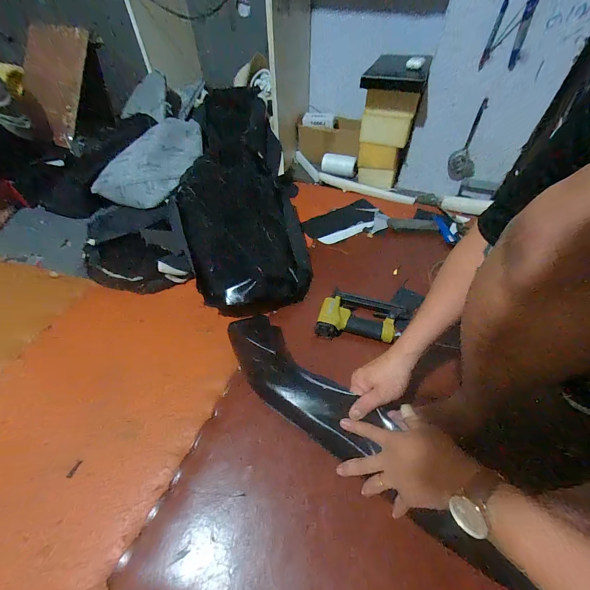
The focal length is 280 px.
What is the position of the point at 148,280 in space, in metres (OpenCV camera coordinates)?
(-0.366, -0.037, 0.695)

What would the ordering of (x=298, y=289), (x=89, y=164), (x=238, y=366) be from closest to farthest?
(x=238, y=366), (x=298, y=289), (x=89, y=164)

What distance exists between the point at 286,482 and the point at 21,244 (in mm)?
1038

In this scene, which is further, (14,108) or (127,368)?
(14,108)

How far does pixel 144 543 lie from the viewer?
0.405 m

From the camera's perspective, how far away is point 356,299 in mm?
663

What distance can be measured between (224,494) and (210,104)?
110.5 centimetres

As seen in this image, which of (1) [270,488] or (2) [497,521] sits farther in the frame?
(1) [270,488]

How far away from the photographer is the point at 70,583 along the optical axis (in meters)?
0.381

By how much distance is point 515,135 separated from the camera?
0.848 m

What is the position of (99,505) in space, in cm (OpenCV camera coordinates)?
(-30.2, 32.6, 43.0)

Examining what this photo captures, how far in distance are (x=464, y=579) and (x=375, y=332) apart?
0.384 metres

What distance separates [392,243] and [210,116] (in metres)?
0.780

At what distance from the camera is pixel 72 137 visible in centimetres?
99.8

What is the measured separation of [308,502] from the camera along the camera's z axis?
1.395 ft

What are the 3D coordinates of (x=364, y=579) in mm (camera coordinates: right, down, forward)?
(93, 379, 372)

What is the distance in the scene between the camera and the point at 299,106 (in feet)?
3.861

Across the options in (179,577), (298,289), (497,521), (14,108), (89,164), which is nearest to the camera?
(497,521)

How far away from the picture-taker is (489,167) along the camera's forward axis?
2.955 feet

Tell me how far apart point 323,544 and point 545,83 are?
1.198 meters

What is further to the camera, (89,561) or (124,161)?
(124,161)

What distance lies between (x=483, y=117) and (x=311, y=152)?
0.572 meters

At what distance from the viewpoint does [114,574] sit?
386 mm
